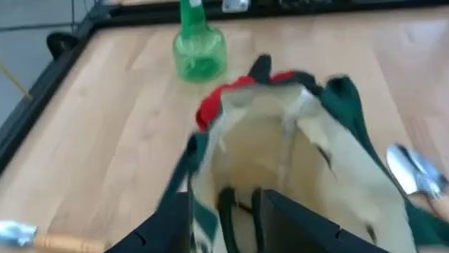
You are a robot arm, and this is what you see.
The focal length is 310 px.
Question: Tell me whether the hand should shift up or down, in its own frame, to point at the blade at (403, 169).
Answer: Down

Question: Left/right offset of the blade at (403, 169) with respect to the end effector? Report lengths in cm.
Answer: Right: 22.6 cm

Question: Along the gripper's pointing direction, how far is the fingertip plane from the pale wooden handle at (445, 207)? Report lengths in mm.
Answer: ~164 mm

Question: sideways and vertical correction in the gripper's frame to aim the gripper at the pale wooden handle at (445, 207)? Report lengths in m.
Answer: Right: 0.235 m, down: 0.101 m

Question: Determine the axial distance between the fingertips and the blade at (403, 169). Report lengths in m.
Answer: ~0.219 m

